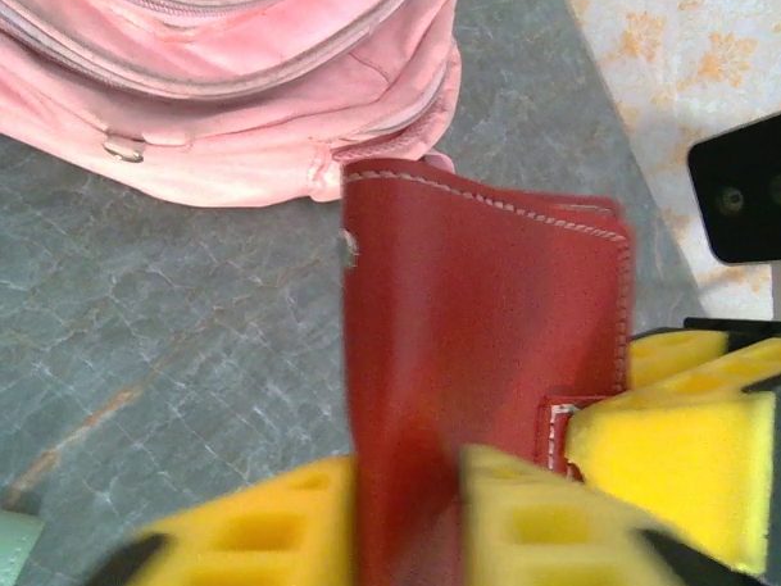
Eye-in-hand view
Query: For the next grasp on the wallet seen at (489, 294), shift left or shift right?
Result: Right
Query: What distance is the pink bag seen at (195, 91) from the robot's fingertips? [inches]
Result: ~6.7 inches
Query: Where is the wallet seen at (489, 294) vertically relative to where my hand is pointing, in the wrist camera image? [inches]
Result: Up: 1.1 inches
Query: In the approach direction, what's the distance between the fingertips and the wallet seen at (489, 294)? [inches]
Result: ~0.7 inches
